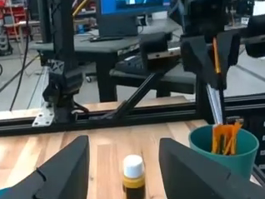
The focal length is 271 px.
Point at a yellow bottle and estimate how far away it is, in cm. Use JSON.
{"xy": [132, 191], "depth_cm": 37.6}
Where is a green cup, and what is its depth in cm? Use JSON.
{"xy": [224, 148], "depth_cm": 33.8}
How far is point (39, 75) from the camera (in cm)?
448.8
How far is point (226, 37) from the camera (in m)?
0.347
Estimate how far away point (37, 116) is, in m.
0.743
